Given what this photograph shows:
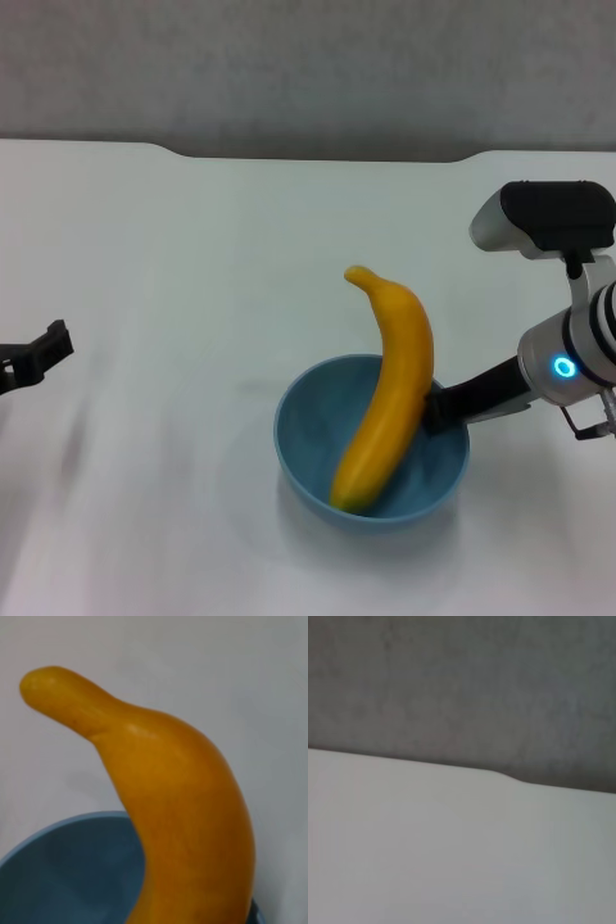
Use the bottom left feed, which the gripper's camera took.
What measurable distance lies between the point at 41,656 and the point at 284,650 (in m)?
0.211

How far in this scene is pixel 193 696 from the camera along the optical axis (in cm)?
28.5

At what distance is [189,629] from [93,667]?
85 mm

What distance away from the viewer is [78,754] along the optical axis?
0.299 meters

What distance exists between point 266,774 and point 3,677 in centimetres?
25.6

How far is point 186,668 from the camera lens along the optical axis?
0.298m

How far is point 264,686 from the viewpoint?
26.9 centimetres

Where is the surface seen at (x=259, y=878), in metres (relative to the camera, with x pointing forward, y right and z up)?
(0.221, 0.060, -0.062)

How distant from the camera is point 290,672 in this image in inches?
10.49

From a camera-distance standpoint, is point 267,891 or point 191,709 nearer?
point 267,891

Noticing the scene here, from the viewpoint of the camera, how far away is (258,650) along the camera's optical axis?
28.3 centimetres

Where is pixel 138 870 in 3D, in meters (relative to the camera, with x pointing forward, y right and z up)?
(0.235, -0.009, -0.061)

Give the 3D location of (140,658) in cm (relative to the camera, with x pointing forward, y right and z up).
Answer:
(31.7, -1.1, 9.0)

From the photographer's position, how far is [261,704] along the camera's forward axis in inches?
10.40

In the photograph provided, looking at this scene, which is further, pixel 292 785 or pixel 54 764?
pixel 54 764

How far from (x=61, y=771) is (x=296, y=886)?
0.183 meters

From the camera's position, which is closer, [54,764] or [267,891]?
[267,891]

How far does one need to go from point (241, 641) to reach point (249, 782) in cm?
11.4

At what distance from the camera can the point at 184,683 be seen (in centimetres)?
29.3

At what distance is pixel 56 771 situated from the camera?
30.0cm
